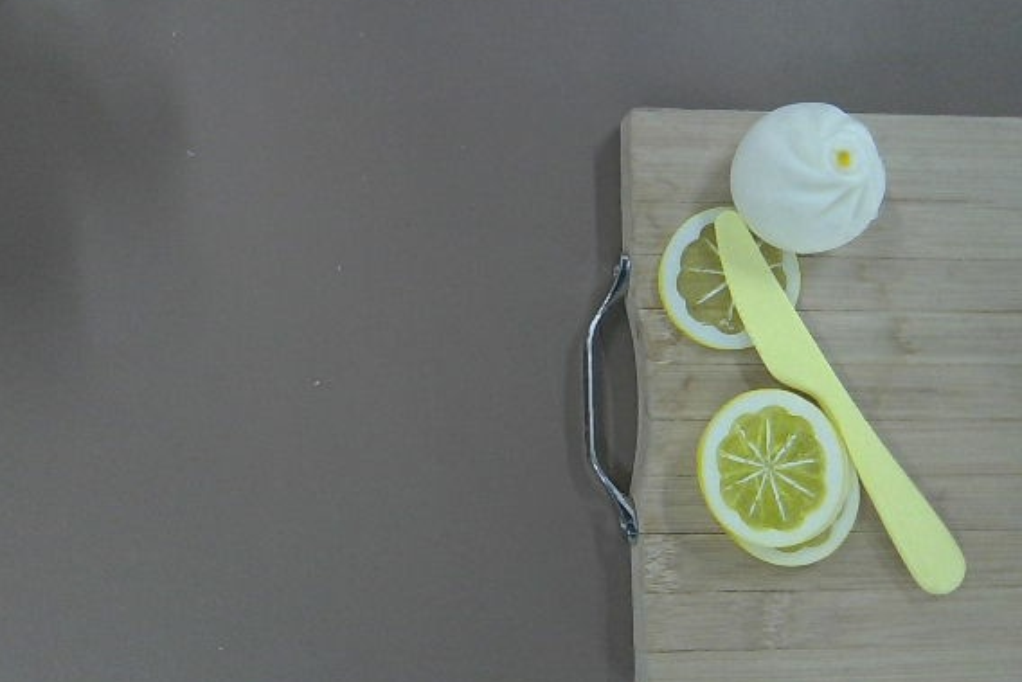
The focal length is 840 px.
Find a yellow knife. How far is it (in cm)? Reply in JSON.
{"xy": [792, 357], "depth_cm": 33.2}
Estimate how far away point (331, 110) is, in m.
0.357
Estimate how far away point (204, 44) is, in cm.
35.6
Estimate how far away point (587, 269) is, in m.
0.356
